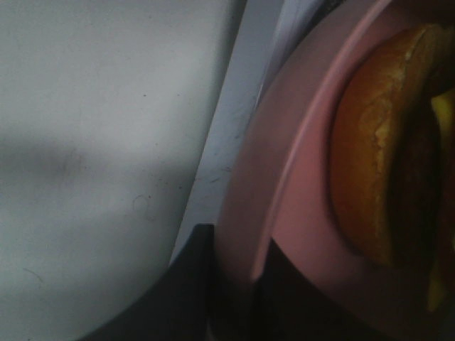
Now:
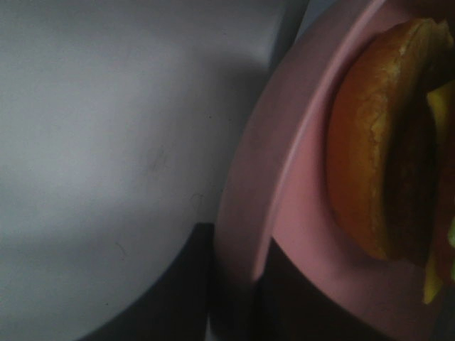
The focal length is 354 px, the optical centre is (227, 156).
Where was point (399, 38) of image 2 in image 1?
moved
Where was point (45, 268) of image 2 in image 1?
out of view
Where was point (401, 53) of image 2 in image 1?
moved
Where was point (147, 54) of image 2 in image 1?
[20, 38]
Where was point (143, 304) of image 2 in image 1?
on the gripper
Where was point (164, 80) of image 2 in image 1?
[56, 70]
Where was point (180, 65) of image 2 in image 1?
[78, 46]
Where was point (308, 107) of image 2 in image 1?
moved
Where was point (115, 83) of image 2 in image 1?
out of view
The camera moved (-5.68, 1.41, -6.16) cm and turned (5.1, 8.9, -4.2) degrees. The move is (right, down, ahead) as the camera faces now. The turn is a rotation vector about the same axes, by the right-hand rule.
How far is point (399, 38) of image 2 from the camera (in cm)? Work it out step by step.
Match in image 1: it moved, so can't triangulate
Depth: about 14.2 cm
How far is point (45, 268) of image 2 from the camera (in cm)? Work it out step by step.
Match in image 1: out of view, so can't triangulate
Depth: about 17.6 cm
